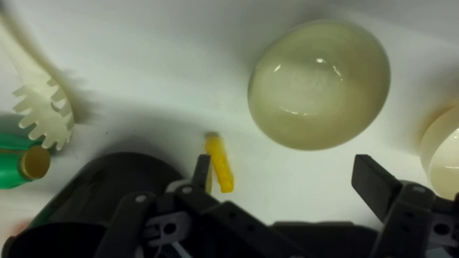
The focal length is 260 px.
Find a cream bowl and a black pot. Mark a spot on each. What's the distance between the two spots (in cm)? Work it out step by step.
Cream bowl: at (319, 89), depth ~ 18.2 cm
Black pot: at (125, 172), depth ~ 19.9 cm
Difference across the image ~ 15.3 cm
Depth difference = 19.9 - 18.2 = 1.7 cm
Distance = sqrt(difference across the image**2 + depth difference**2) = sqrt(15.3**2 + 1.7**2) = 15.4 cm
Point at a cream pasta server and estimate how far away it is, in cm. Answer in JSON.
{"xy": [47, 108], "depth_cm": 19.2}
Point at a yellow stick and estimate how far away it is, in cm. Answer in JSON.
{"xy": [220, 166], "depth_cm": 22.0}
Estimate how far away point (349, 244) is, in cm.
8.6
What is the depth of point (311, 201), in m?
0.25
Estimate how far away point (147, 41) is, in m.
0.18
